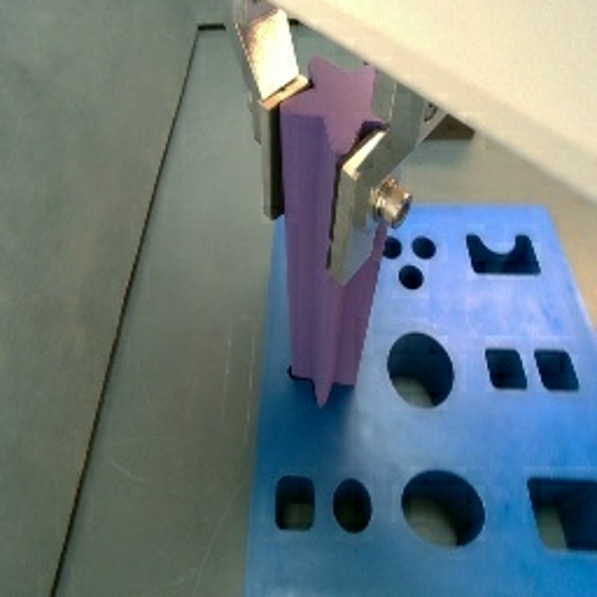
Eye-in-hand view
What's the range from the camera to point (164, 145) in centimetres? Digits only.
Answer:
45.1
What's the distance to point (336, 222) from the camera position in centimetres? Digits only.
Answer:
12.9
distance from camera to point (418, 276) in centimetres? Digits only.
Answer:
28.6
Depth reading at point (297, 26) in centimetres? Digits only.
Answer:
56.5
